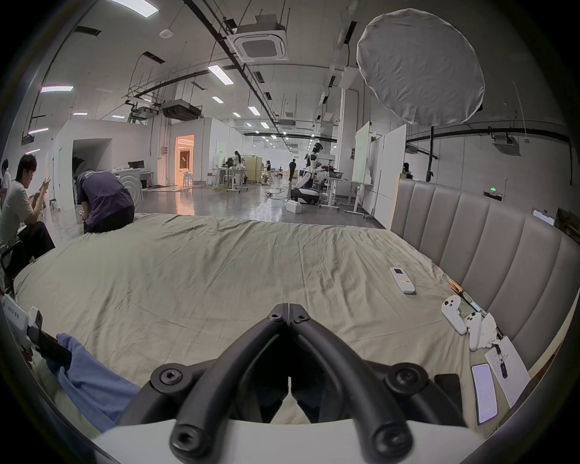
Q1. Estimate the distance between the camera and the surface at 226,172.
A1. 586 cm.

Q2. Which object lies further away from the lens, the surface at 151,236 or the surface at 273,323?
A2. The surface at 151,236.

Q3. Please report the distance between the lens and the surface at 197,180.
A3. 618 cm.

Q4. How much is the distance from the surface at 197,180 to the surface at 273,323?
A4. 748 cm.

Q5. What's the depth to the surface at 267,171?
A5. 657 cm.

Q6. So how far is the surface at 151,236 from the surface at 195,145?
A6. 699 cm.

